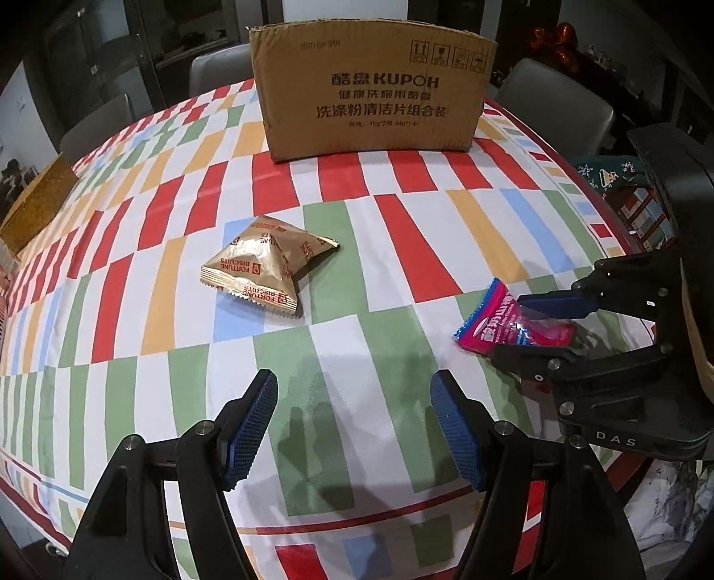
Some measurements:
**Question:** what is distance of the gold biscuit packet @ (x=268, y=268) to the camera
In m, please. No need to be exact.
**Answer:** 0.15

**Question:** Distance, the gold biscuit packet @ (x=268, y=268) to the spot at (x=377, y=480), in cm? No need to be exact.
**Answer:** 14

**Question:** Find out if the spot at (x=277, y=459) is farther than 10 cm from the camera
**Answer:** yes

